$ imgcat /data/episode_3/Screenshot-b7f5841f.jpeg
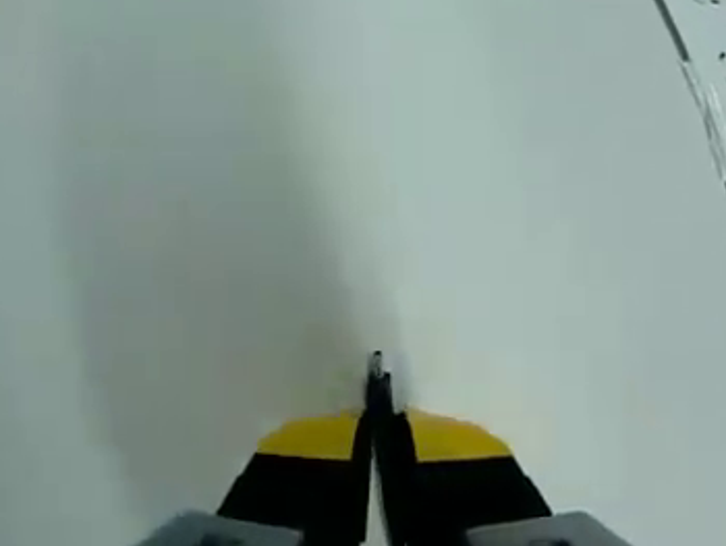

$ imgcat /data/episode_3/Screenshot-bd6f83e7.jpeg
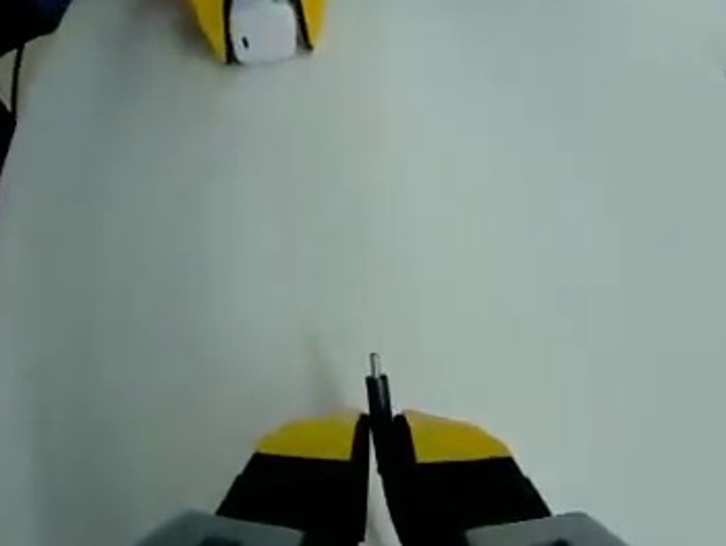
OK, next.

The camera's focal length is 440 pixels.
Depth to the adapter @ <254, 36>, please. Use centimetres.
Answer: 20.9 cm
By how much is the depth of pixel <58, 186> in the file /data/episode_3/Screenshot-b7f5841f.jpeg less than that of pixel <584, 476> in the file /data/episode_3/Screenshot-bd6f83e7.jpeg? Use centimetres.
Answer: 2.1 cm
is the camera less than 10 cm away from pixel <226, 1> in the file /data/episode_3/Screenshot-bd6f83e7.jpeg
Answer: Nope
